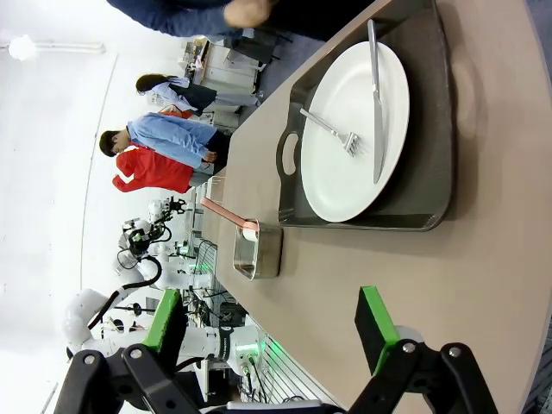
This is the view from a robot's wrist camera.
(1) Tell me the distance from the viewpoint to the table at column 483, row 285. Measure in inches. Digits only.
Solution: 8.8
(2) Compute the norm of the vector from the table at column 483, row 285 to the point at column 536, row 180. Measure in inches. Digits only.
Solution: 3.9
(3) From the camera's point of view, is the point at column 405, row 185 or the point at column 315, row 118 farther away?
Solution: point at column 315, row 118
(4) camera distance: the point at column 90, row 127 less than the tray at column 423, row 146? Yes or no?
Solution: No
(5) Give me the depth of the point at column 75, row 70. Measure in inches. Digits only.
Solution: 149.3
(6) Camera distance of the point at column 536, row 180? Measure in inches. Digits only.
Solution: 7.3
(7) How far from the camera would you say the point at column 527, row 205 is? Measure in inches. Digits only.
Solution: 7.6
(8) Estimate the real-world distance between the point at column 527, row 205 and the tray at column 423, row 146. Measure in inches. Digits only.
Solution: 5.5
